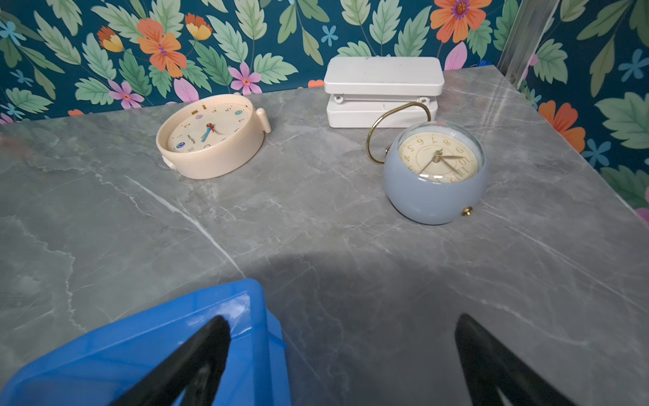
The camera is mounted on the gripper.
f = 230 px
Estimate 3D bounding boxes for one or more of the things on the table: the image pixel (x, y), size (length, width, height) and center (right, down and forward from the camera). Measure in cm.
blue round alarm clock: [435, 173], [9.6, 7.8, 5.0], [9.1, -2.5, 20.7] cm

